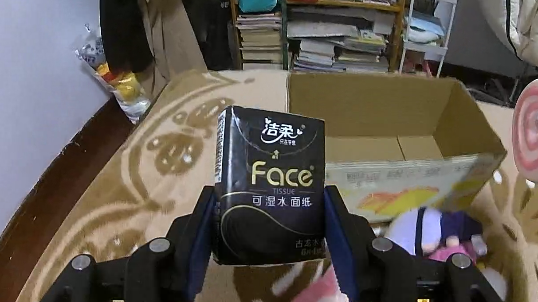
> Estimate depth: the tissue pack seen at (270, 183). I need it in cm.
10.5 cm from the camera.
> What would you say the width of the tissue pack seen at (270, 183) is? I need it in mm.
About 45 mm.
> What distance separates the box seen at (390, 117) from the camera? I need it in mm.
It's about 363 mm away.
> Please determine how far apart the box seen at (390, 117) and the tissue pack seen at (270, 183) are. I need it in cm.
I'd say 31.0 cm.
